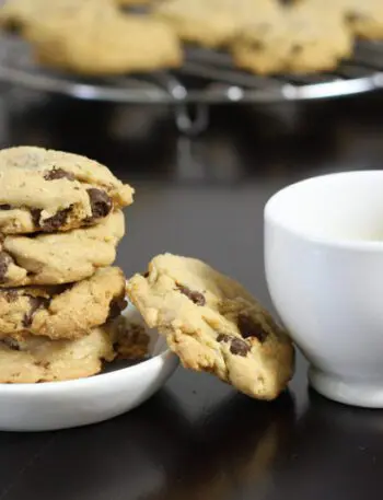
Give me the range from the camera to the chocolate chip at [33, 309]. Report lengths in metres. 0.587m
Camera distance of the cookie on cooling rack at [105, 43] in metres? 0.960m
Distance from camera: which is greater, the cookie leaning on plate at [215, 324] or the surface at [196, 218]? the surface at [196, 218]
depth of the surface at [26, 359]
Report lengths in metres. 0.595m
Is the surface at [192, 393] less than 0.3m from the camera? no
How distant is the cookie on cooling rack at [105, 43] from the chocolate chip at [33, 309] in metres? 0.394m
